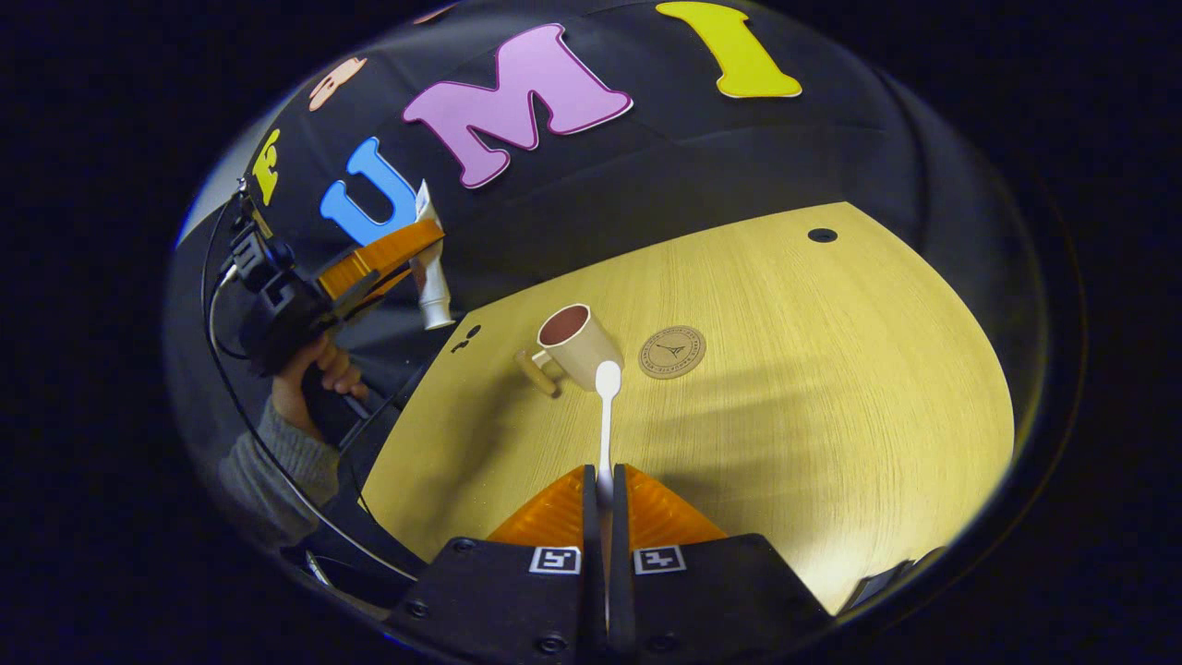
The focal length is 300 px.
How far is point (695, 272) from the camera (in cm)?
47.6
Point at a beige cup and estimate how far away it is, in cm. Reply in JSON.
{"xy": [577, 346], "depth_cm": 32.9}
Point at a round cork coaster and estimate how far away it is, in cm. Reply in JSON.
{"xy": [672, 352], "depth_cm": 36.4}
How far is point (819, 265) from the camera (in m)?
0.329
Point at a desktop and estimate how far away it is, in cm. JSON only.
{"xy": [785, 388], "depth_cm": 24.5}
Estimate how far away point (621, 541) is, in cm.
7.6
